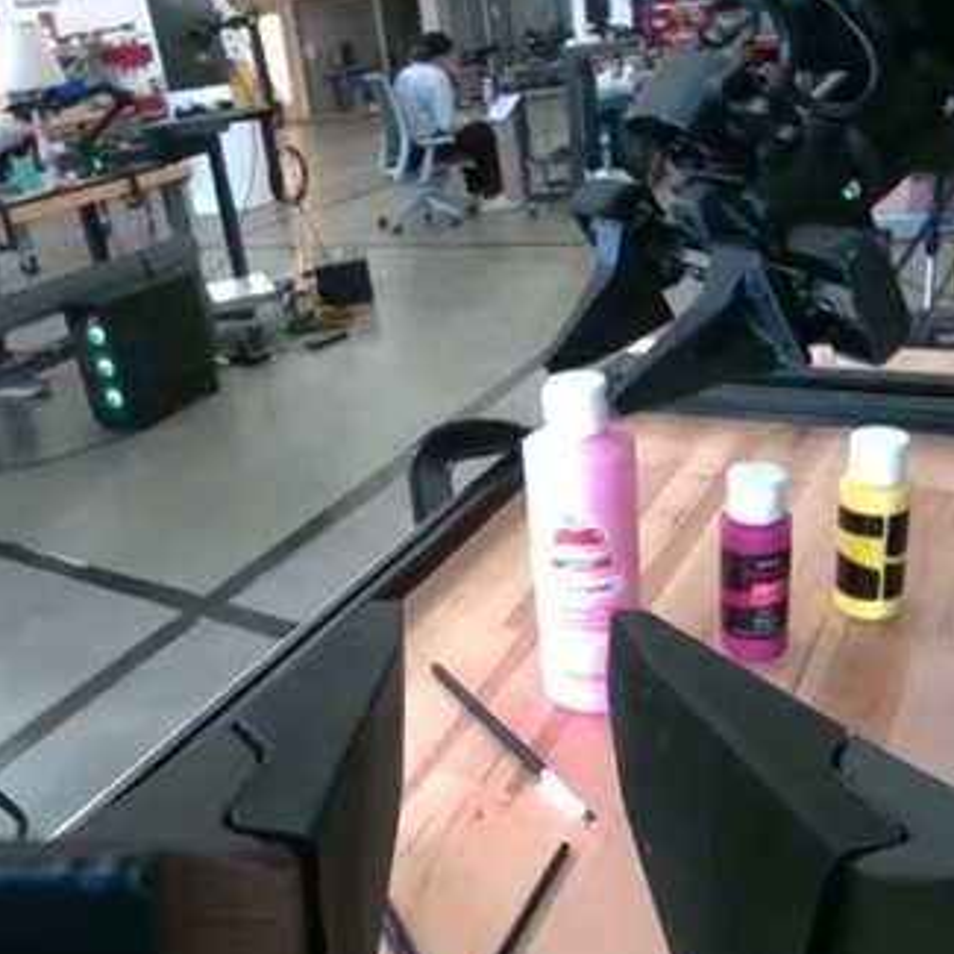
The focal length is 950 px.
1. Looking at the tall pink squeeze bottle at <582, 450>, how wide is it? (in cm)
The tall pink squeeze bottle at <582, 450>: about 4.5 cm.
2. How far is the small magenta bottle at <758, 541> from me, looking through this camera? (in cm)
Roughly 45.0 cm.
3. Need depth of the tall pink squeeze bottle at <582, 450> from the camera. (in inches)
16.0 in, roughly.
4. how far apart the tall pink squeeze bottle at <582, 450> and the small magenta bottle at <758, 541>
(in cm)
About 11.0 cm, straight-line.
